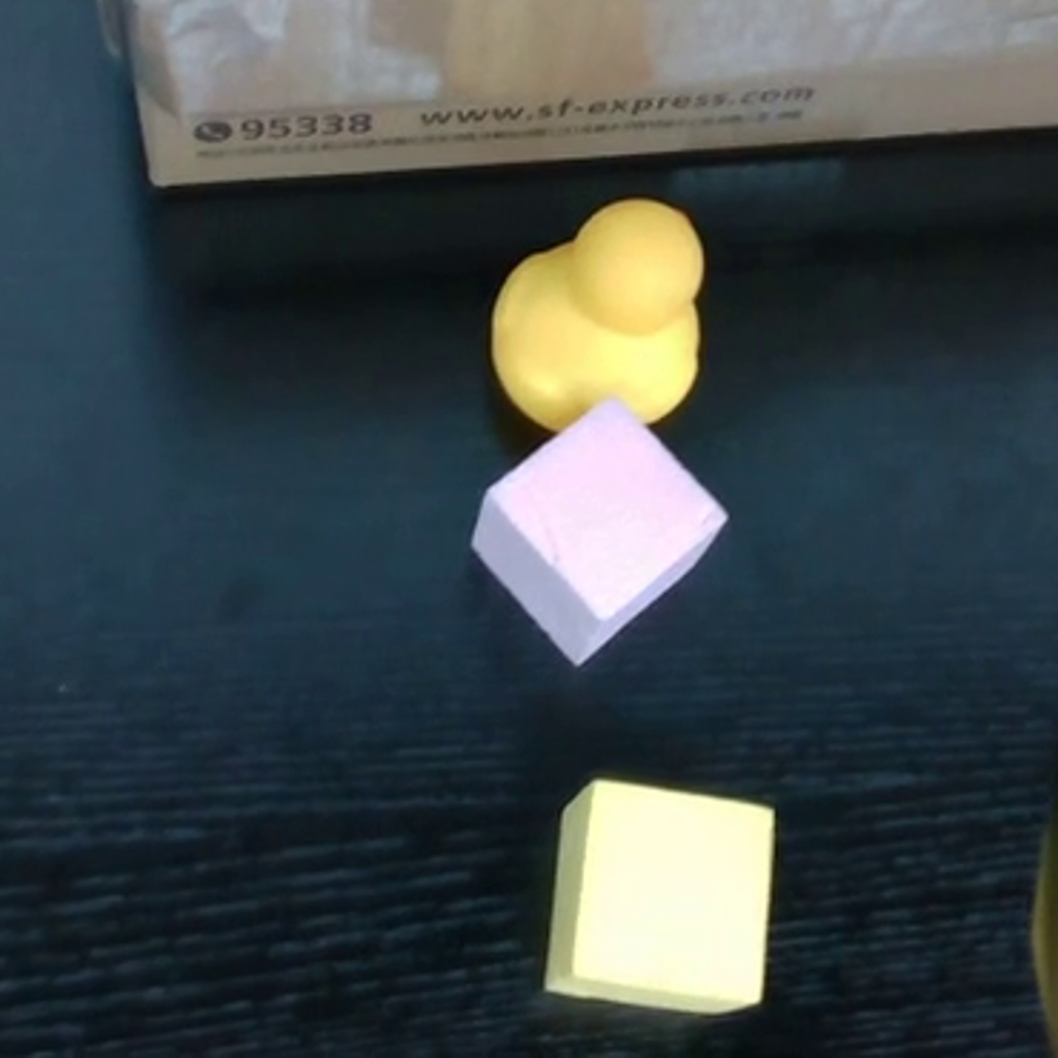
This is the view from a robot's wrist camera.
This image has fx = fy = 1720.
Is the pink cube seen at (599,524) more than 0.1 m wide, edge to edge? Answer: No.
what is distance of the pink cube seen at (599,524) to the camera
Answer in a sentence. Answer: Its depth is about 0.355 m.
